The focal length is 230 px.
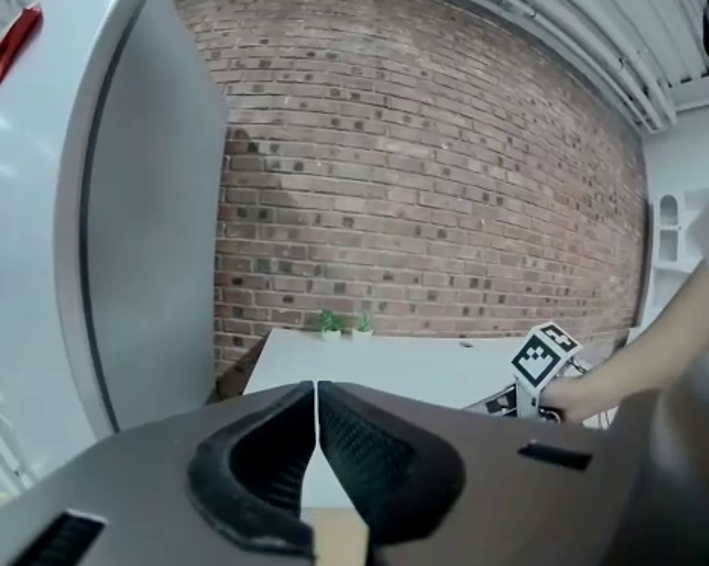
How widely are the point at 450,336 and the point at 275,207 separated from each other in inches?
33.09

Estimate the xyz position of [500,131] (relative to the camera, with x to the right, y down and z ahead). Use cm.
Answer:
(66.0, -64.1, 82.7)

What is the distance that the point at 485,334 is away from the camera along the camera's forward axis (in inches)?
38.37

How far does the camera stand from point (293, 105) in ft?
2.114

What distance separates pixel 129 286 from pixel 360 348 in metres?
0.638

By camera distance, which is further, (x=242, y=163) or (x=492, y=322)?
(x=492, y=322)

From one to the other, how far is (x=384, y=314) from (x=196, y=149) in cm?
78.2

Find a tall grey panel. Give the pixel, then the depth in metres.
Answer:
(129, 222), 0.234 metres

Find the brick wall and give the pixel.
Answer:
(431, 161)

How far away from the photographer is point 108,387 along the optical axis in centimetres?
19.5

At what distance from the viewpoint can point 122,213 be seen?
21.4cm

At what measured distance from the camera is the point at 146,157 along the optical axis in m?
0.241

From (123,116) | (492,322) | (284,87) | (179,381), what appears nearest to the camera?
(123,116)

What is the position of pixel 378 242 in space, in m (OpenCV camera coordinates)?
(0.086, -0.142, 0.797)

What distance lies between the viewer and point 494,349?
2.750ft

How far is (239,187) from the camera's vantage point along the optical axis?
2.164 feet

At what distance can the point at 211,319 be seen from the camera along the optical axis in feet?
2.096

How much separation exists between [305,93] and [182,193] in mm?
582

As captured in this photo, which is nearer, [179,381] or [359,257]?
[179,381]
